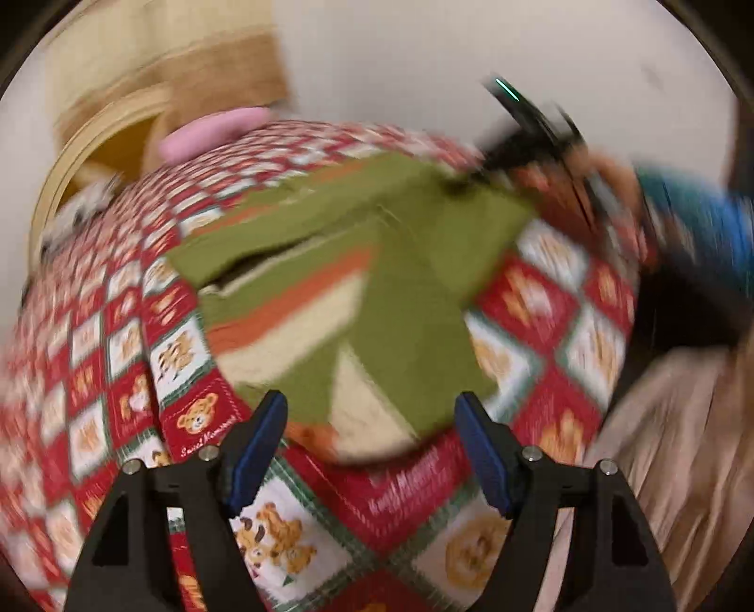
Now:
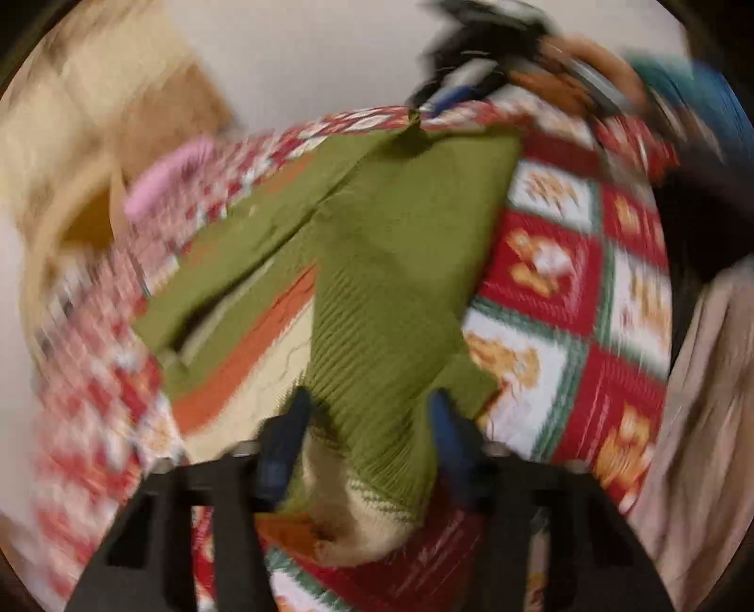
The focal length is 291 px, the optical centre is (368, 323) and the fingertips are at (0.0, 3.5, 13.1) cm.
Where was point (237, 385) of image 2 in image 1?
[276, 325]
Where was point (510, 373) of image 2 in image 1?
[488, 363]
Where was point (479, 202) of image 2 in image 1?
[495, 243]
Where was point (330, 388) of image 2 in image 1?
[365, 343]
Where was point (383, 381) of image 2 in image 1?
[410, 349]
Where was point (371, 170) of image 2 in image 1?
[417, 193]
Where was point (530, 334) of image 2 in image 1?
[508, 344]
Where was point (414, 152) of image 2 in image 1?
[456, 189]
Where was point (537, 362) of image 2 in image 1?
[509, 364]
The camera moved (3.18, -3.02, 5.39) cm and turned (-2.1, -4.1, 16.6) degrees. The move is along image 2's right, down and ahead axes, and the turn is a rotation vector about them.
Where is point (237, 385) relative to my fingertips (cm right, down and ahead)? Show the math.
In image 1: (276, 325)
Lens distortion: too large to triangulate
Depth by eye: about 18.4 cm
Right of the camera: about -9.1 cm
Down from the camera: about 4.3 cm
Offset = (right, down, depth) - fingertips = (-9.1, 4.3, 18.4) - (0.0, 3.5, 13.1) = (-9.1, 0.8, 5.3) cm
Is that point where the fingertips would close? no
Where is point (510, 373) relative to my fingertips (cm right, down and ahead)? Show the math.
In image 1: (488, 363)
Lens distortion: too large to triangulate
Depth by eye: about 13.6 cm
Right of the camera: about 7.3 cm
Down from the camera: about 2.6 cm
Offset = (right, down, depth) - fingertips = (7.3, 2.6, 13.6) - (0.0, 3.5, 13.1) = (7.3, -0.9, 0.5) cm
Is that point where the fingertips would close? no
